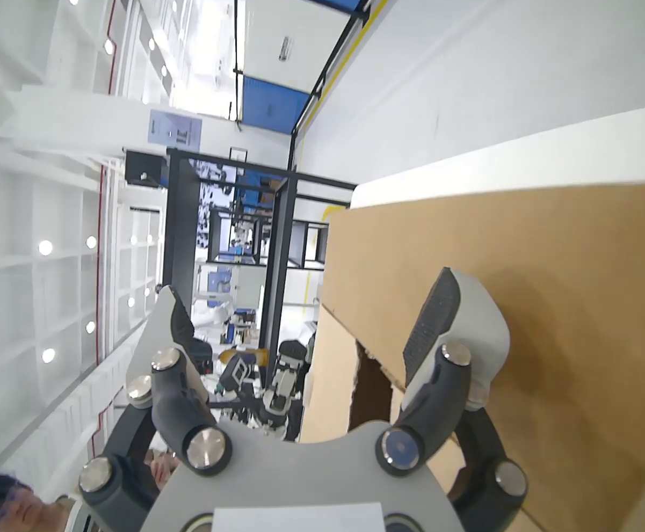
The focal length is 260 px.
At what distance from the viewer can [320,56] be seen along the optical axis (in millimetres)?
2564

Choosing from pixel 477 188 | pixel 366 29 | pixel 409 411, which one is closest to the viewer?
pixel 409 411

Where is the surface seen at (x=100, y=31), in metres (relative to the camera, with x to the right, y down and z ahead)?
(-3.149, -3.320, 3.177)

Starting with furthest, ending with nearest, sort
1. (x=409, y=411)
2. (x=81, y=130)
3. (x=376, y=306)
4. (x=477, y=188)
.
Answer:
1. (x=81, y=130)
2. (x=477, y=188)
3. (x=376, y=306)
4. (x=409, y=411)

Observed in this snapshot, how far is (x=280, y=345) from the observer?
52.8cm

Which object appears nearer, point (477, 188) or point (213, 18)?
point (477, 188)

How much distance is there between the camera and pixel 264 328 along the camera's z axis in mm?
1105

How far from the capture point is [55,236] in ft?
11.699

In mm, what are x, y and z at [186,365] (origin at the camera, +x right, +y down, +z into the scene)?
(-41, 31, 78)

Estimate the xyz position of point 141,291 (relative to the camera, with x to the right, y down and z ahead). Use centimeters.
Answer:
(-377.9, 58.9, 527.2)

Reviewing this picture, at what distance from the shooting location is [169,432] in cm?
6.1

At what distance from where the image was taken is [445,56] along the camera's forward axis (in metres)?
1.257

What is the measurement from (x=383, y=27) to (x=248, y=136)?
2.411 metres

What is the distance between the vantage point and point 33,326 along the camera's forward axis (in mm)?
3289

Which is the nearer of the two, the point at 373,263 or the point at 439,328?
the point at 439,328

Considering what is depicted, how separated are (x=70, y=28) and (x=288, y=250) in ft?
15.627

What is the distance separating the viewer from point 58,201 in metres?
3.538

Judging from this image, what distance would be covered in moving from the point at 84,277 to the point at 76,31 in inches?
145.04

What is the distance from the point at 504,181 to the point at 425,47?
5.510 feet

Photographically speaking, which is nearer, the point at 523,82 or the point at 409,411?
the point at 409,411

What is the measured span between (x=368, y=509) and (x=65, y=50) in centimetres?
510.0

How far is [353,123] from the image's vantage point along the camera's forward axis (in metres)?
2.225

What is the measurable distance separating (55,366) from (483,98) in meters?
5.899
